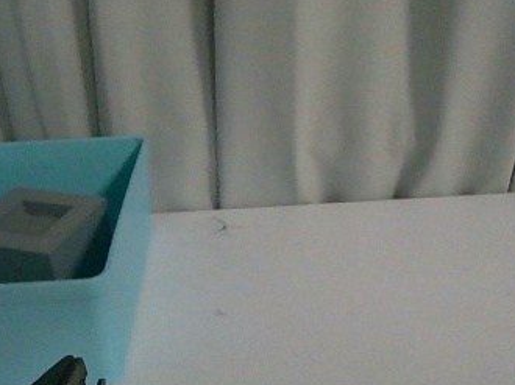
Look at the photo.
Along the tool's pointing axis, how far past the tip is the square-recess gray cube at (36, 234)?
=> 34.8 centimetres.
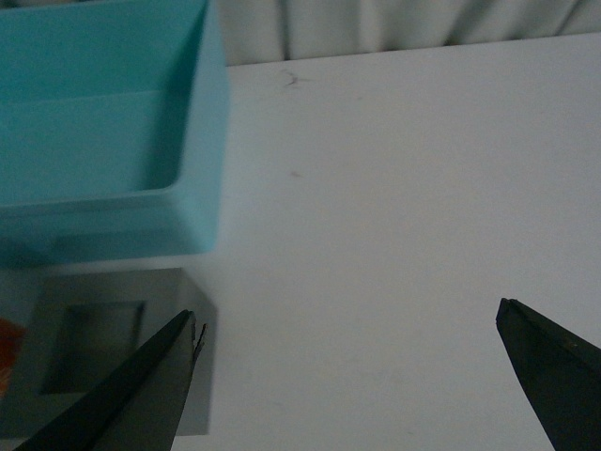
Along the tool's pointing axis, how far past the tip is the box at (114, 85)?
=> 38.5 centimetres.
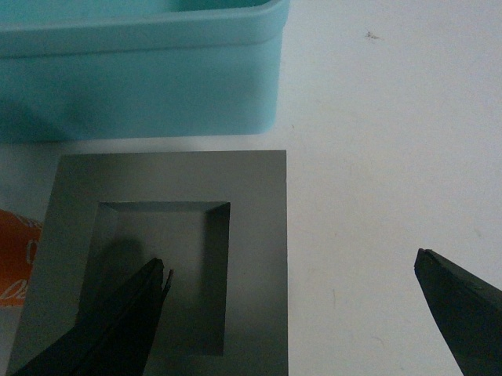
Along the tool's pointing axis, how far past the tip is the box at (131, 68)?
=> 7.9 centimetres.
